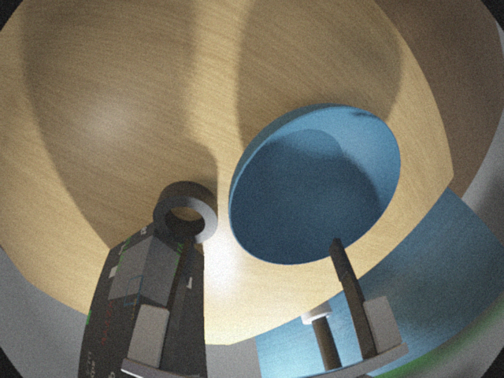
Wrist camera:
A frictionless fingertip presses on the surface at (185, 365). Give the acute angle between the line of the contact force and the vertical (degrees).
90
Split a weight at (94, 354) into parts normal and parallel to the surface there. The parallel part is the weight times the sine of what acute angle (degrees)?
90
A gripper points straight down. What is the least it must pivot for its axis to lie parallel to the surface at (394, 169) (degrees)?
3
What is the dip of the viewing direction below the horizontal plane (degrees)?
55
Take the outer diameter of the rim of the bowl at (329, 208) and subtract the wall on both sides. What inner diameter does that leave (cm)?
12
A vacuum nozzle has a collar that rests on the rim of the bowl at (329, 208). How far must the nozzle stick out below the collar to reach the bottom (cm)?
4
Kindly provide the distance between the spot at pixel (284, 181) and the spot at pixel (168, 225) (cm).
10
